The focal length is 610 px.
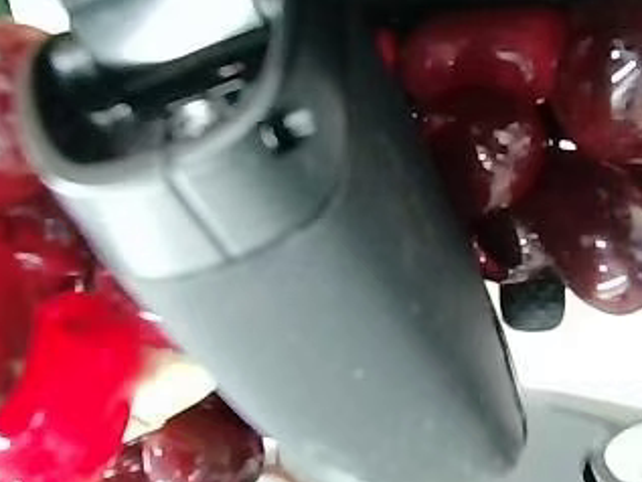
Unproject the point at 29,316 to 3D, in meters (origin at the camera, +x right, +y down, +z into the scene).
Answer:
(-0.036, 0.009, 0.088)

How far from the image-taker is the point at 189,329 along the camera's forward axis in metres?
0.065

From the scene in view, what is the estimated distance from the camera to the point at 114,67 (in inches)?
2.29

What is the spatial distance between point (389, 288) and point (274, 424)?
0.022 meters

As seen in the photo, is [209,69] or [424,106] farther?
[424,106]

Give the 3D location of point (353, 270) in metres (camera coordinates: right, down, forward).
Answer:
(0.003, 0.003, 0.061)

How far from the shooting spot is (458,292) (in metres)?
0.073

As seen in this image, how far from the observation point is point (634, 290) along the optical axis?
81 millimetres

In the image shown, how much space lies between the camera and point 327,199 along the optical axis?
0.057 meters

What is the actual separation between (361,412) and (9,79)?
58mm

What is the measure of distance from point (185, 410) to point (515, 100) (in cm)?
7.6

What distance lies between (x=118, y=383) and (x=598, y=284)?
71 millimetres

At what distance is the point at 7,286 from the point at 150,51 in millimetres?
43

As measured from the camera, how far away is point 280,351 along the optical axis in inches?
2.58

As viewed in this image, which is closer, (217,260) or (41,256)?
(217,260)

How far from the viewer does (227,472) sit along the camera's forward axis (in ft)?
0.380

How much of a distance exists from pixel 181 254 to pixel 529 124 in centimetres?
4.8

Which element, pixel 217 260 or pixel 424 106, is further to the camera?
pixel 424 106

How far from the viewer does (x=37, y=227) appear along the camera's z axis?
0.090 metres

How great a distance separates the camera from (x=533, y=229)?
0.086 metres

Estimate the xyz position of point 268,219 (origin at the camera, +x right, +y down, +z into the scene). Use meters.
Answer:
(-0.004, -0.002, 0.056)
